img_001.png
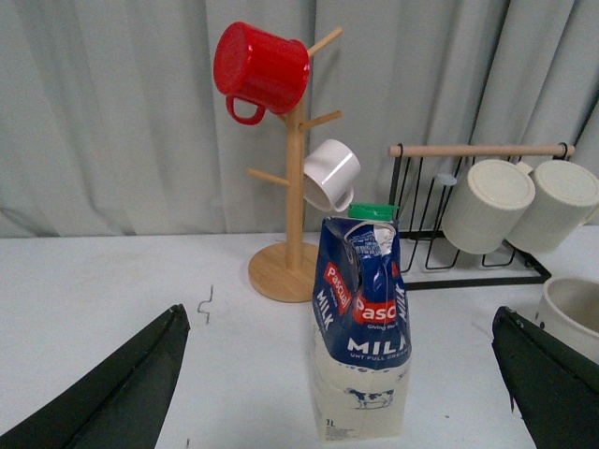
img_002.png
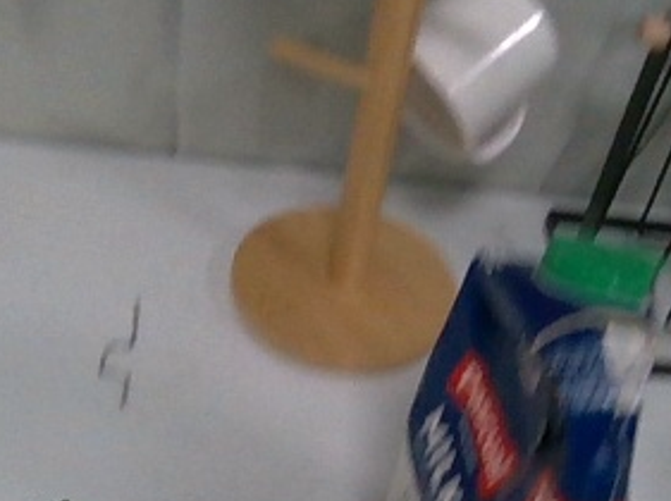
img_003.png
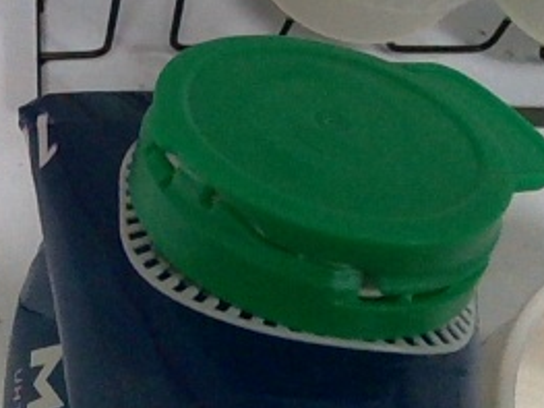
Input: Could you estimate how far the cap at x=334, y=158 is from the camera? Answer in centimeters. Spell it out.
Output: seven centimetres
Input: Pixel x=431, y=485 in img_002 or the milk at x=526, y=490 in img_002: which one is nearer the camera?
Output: the milk at x=526, y=490 in img_002
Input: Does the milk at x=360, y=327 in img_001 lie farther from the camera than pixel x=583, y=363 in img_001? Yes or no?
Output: yes
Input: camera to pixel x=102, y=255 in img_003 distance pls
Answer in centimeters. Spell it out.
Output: eight centimetres
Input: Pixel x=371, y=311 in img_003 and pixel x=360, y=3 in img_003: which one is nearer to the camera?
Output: pixel x=371, y=311 in img_003
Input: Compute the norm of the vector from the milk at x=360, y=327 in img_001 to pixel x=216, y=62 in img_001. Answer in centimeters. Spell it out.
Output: twenty-eight centimetres
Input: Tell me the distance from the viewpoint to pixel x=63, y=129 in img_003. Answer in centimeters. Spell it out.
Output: nine centimetres
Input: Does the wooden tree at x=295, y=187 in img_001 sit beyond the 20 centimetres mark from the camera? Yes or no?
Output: yes
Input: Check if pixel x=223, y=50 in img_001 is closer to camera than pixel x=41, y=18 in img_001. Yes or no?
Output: yes
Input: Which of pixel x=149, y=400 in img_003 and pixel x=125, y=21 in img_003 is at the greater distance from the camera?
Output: pixel x=125, y=21 in img_003
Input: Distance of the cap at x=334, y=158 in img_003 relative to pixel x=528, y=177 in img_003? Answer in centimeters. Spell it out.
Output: two centimetres
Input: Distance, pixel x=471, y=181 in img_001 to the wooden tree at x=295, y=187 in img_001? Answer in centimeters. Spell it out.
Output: twenty centimetres
